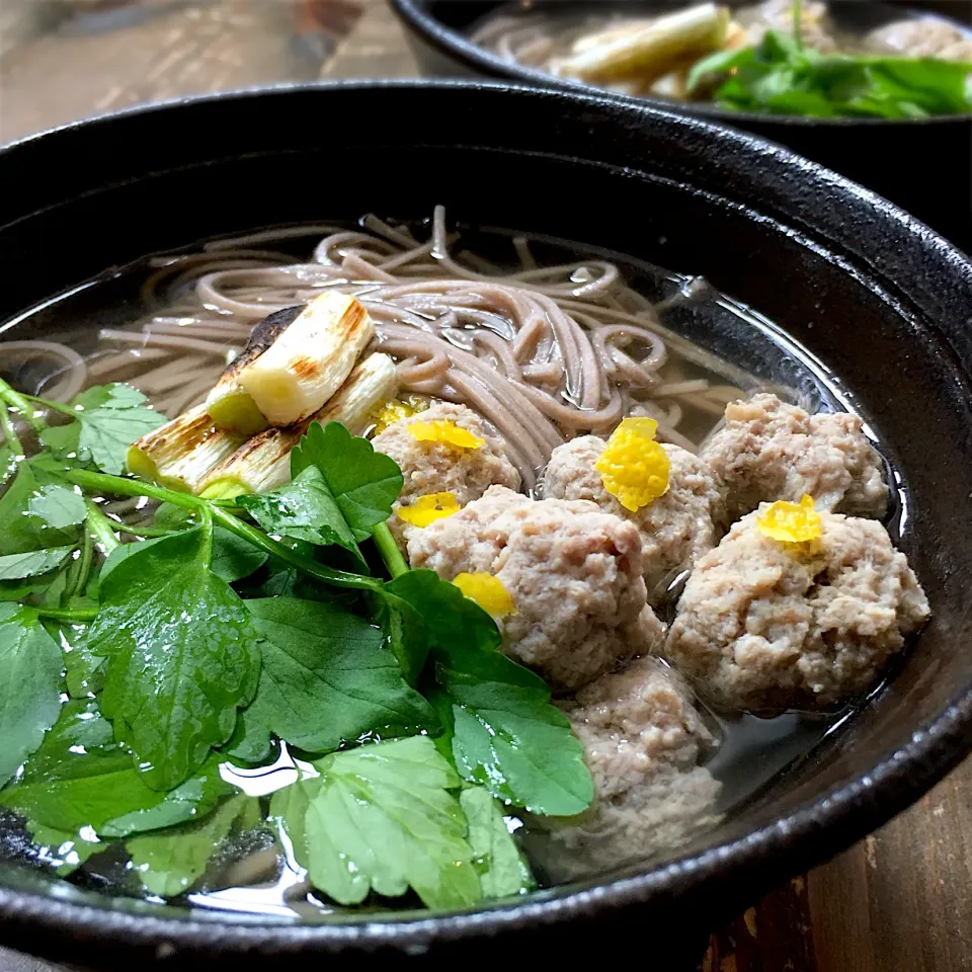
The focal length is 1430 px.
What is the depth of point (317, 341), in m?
0.258
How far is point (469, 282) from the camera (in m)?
0.303
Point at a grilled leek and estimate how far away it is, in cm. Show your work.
Pixel: (278, 442)
Endpoints: (204, 495), (394, 370)
Size in the image = √((394 − 204)² + (495 − 370)²) = 227 px
True size ≈ 4.0 cm
Depth = focal length × true size / size in the image = 1430 × 4.0 / 227 = 25.2 cm
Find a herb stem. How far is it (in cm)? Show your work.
Pixel: (220, 520)
Endpoints: (74, 469), (378, 587)
Size in the image = √((378 − 74)² + (587 − 469)²) = 326 px
True size ≈ 4.9 cm
Depth = focal length × true size / size in the image = 1430 × 4.9 / 326 = 21.5 cm
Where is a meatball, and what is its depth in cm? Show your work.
Pixel: (794, 616)
Endpoints: (664, 652), (917, 583)
Size in the image = √((917 − 664)² + (652 − 583)²) = 262 px
True size ≈ 3.9 cm
Depth = focal length × true size / size in the image = 1430 × 3.9 / 262 = 21.3 cm
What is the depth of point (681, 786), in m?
0.202
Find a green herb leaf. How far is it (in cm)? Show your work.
Pixel: (174, 654)
Endpoints: (168, 537), (180, 782)
Size in the image = √((180 − 168)² + (782 − 537)²) = 245 px
True size ≈ 3.5 cm
Depth = focal length × true size / size in the image = 1430 × 3.5 / 245 = 20.4 cm
